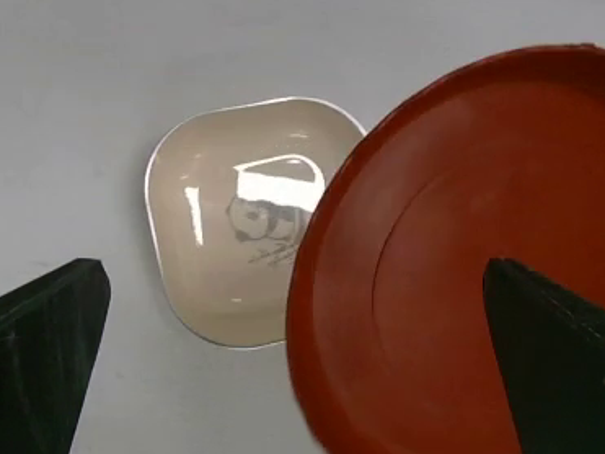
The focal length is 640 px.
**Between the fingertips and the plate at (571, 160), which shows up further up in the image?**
the plate at (571, 160)

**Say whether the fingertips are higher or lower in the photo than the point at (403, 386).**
higher

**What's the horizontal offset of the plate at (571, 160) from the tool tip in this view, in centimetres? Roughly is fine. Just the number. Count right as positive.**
10

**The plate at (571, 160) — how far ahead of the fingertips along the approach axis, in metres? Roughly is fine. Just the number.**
0.07

